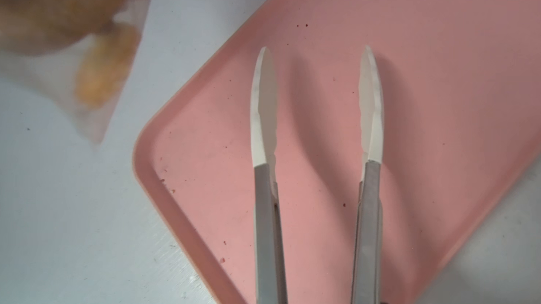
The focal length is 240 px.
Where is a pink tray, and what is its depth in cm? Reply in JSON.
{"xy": [495, 36], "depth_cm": 17.1}
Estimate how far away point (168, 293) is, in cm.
16.8
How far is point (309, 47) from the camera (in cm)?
20.0
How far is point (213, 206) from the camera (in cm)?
17.8
